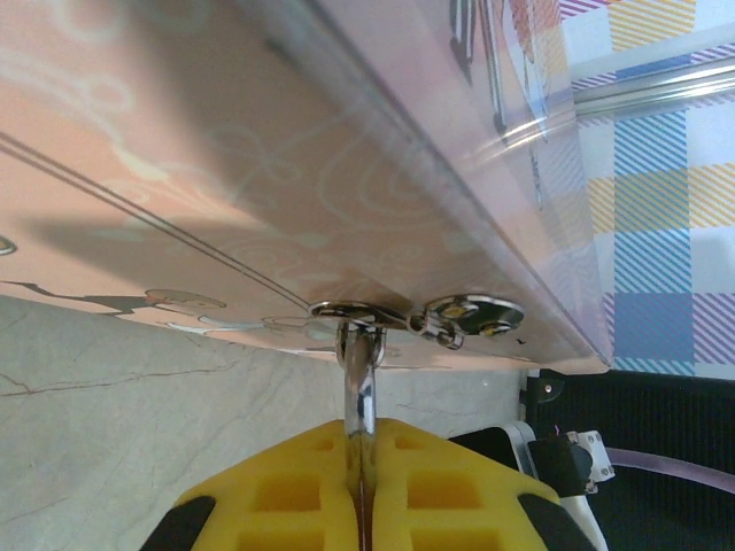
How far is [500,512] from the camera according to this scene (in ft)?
0.194

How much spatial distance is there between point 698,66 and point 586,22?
0.182 metres

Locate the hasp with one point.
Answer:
(345, 307)

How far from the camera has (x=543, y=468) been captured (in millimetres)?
186

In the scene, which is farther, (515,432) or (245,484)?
(515,432)

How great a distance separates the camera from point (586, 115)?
2.288 feet

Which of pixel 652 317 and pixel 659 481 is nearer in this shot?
pixel 659 481

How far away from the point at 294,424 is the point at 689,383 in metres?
0.380

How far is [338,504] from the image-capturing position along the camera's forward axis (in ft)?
0.200

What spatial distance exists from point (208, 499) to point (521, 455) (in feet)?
0.520

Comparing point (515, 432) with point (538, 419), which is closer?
point (515, 432)

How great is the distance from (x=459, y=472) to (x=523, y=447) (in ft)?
0.446

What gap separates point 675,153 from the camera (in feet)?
2.077

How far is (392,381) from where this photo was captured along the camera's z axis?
247 millimetres

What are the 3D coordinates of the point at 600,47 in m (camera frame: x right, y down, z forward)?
(0.314, -0.302, 0.586)

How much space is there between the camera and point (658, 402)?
39.3 centimetres

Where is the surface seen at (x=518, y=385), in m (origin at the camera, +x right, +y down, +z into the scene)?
(0.164, 0.113, 0.468)

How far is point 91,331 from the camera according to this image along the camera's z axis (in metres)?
0.115
